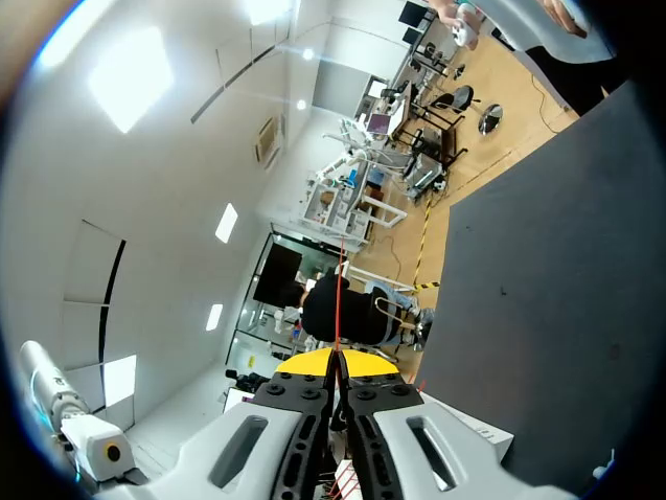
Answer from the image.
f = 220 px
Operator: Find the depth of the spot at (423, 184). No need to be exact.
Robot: 2.4 m.
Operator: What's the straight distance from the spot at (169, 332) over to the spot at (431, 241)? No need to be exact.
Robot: 3.6 m.
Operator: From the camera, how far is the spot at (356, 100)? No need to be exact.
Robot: 4.7 m.
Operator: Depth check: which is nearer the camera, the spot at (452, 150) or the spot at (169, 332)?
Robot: The spot at (452, 150).
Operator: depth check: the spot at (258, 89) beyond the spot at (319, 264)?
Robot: No.
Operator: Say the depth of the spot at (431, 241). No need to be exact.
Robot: 2.1 m.
